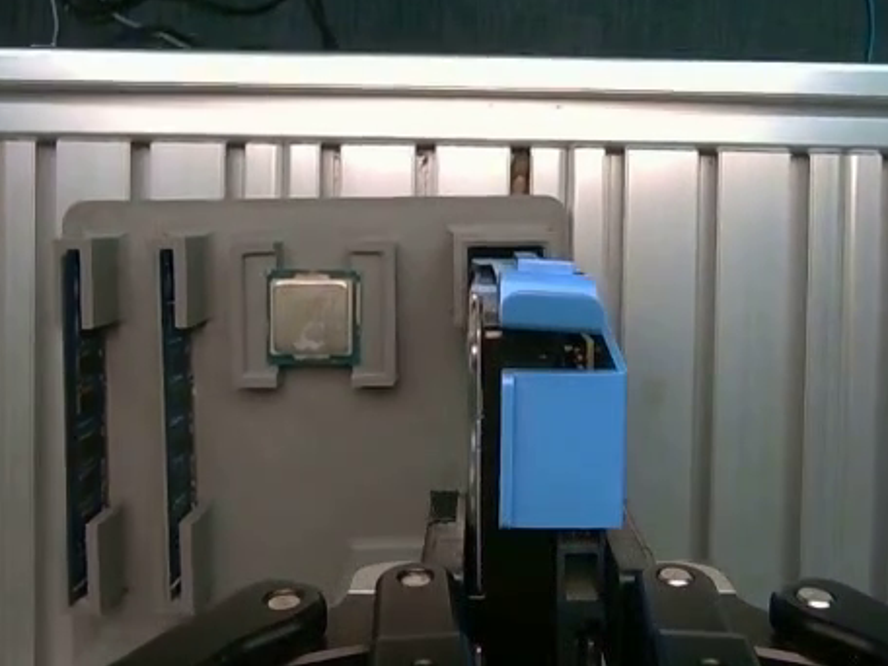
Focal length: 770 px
What's the depth to the processor chip? Tell me briefly.
Answer: Depth: 12.0 inches.
Can the hand, opened 2 inches, get around the processor chip?
Answer: Yes.
